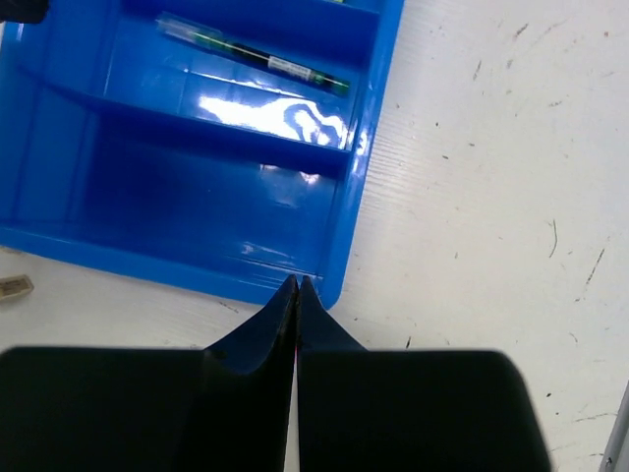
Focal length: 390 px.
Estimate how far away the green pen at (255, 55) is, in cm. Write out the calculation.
True span ≈ 14.7 cm
Endpoints: (157, 20), (349, 89)
Apparent span = √((349 − 157)² + (89 − 20)²) = 204 px
Distance from the camera = focal length × true span ÷ apparent span = 390 × 14.7 ÷ 204 = 28.1 cm
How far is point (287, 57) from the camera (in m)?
0.28
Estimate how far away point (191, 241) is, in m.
0.28
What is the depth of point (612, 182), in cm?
29.1
